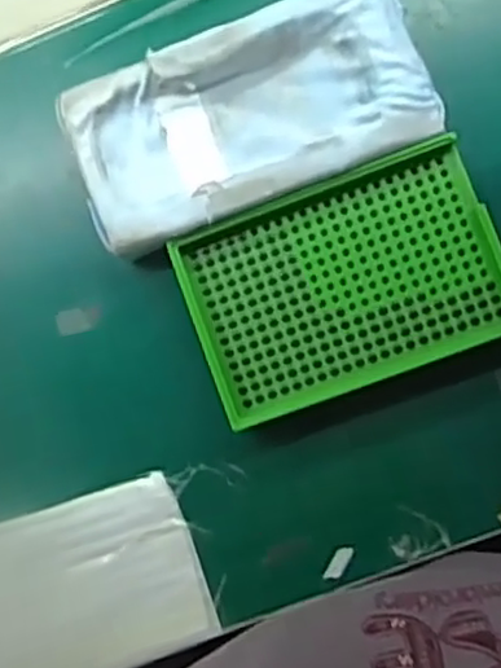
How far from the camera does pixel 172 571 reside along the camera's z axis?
40.2 cm

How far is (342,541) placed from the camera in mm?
396

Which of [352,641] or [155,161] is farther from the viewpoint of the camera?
[155,161]

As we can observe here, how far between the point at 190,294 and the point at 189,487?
0.092m

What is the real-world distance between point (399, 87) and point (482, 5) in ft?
0.223

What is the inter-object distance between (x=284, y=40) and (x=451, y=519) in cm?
23.0

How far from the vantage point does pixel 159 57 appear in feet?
1.182

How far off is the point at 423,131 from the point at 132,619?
26.1 centimetres

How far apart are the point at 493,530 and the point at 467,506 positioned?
14 millimetres

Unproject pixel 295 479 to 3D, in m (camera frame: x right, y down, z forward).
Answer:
(0.021, 0.067, 0.399)

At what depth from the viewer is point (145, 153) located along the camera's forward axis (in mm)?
374

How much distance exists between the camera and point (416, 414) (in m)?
0.394

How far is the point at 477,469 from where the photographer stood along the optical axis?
39.0 cm

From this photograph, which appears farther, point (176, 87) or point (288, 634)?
point (176, 87)

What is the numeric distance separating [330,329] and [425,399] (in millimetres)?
56

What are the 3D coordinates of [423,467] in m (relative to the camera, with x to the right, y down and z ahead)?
(0.079, 0.060, 0.394)

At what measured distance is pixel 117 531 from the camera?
403 mm

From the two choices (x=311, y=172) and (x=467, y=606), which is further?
(x=311, y=172)

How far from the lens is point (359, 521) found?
395mm

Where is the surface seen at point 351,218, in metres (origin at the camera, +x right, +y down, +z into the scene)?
(0.046, -0.053, 0.377)

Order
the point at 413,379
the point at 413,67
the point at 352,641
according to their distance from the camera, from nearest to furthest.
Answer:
the point at 352,641, the point at 413,67, the point at 413,379

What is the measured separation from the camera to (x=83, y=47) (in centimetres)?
40.0

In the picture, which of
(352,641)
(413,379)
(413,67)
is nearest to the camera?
(352,641)
